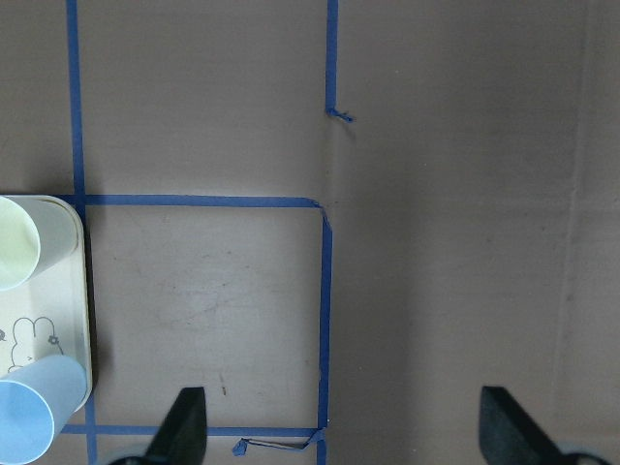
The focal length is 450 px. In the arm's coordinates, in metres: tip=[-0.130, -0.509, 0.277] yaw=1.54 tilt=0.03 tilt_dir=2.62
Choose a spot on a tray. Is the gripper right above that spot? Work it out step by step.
Tray: at (44, 312)
Spot straight below the gripper: (322, 268)
Gap right in the picture ≈ -0.278 m
Gap up in the picture ≈ -0.039 m
Picture right, in the arm's axes = (cos(yaw), sin(yaw)) = (cos(1.54), sin(1.54)) = (0.031, 1.000)
Picture up, in the arm's axes = (-sin(yaw), cos(yaw)) = (-1.000, 0.031)
Move = gap right × picture right + gap up × picture up = -0.278 × (0.031, 1.000) + (-0.039) × (-1.000, 0.031) = (0.030, -0.279) m
Goal = tip + move = (-0.130, -0.509) + (0.030, -0.279) = (-0.100, -0.788) m
Length of the move = √(0.030² + (-0.279)²) = 0.281 m
Lined up (within 0.02 m)? 0.281 ≥ 0.02, so no
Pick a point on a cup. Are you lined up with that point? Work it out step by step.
Cup: at (37, 225)
Spot straight below the gripper: (322, 268)
Gap right in the picture ≈ -0.230 m
Gap up in the picture ≈ 0.053 m
Picture right, in the arm's axes = (cos(yaw), sin(yaw)) = (cos(1.54), sin(1.54)) = (0.031, 1.000)
Picture up, in the arm's axes = (-sin(yaw), cos(yaw)) = (-1.000, 0.031)
Move = gap right × picture right + gap up × picture up = -0.230 × (0.031, 1.000) + 0.053 × (-1.000, 0.031) = (-0.060, -0.228) m
Goal = tip + move = (-0.130, -0.509) + (-0.060, -0.228) = (-0.190, -0.737) m
Length of the move = √((-0.060)² + (-0.228)²) = 0.236 m
Lined up (within 0.02 m)? 0.236 ≥ 0.02, so no
